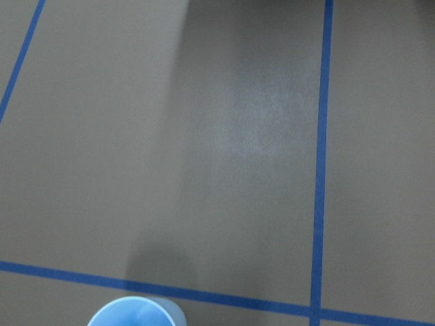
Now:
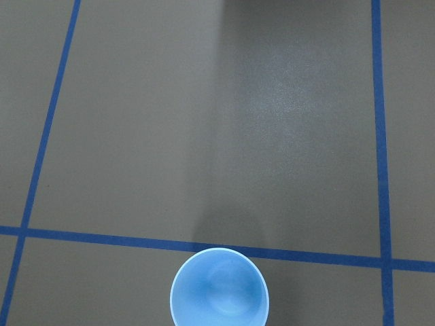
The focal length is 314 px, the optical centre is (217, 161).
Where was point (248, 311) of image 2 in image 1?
out of view
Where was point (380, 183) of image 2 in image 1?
[315, 231]
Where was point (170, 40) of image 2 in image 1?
[125, 69]
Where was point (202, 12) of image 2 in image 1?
[160, 44]
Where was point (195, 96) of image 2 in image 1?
[144, 128]
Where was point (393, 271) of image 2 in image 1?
[321, 321]
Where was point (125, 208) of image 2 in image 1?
[59, 239]
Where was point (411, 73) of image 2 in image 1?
[353, 124]
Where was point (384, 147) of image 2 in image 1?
[322, 195]
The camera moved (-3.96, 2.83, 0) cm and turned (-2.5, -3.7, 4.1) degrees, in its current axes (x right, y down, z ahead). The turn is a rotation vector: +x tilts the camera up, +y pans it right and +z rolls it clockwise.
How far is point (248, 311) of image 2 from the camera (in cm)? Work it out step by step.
In image 1: out of view, so can't triangulate
Depth ≈ 30.4 cm
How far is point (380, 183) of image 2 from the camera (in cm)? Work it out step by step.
In image 1: (315, 231)
Lens distortion: small
Corrected for the turn = (315, 231) rotated by (2.5, 3.7, -4.1) degrees = (341, 210)
Disparity in x = 341 - 380 = -39 px
Pixels from centre = 341 - 217 = 124 px
Depth = (focal length * move right - pixels from centre * move ahead) / disparity = (314 * (-3.96) - 124 * 0) / (-39) = (-1243.44 - 0) / (-39) = -1243.44 / (-39) = 31.9 cm
